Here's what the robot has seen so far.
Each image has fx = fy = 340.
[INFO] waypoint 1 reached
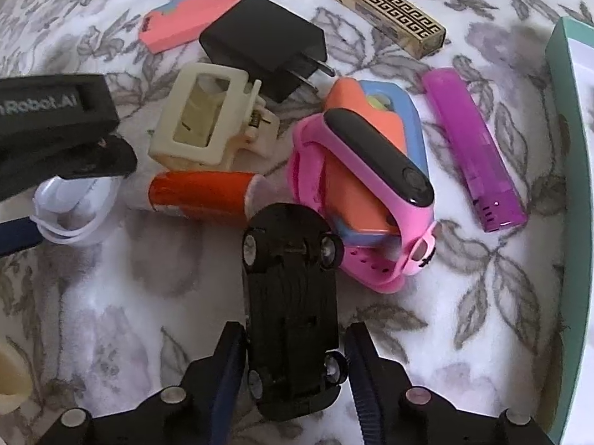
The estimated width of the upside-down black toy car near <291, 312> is 0.031 metres.
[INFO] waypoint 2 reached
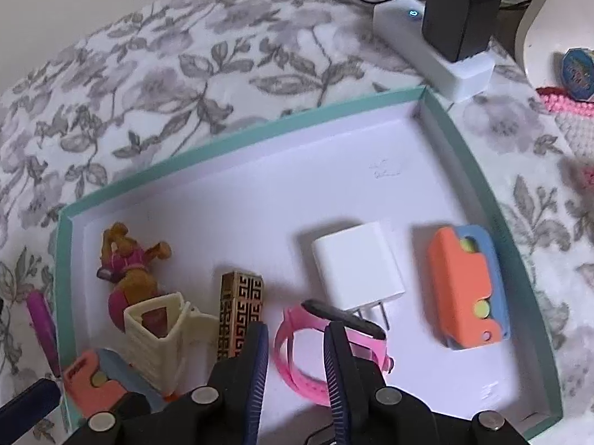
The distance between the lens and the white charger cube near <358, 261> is 0.179 metres.
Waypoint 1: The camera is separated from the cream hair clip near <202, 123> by 0.143 metres.
